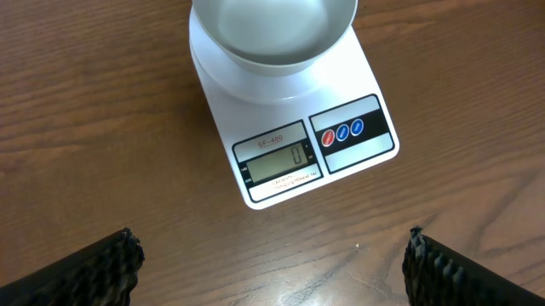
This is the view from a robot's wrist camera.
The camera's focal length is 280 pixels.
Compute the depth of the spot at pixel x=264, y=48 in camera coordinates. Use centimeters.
23.6 centimeters.
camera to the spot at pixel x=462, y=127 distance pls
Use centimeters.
27.5 centimeters.
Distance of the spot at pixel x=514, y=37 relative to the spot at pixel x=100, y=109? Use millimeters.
431 millimeters.
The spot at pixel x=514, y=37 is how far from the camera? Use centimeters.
29.2 centimeters.
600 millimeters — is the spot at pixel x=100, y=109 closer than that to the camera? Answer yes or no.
Yes.
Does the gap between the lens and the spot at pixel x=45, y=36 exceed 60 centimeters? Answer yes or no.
No.
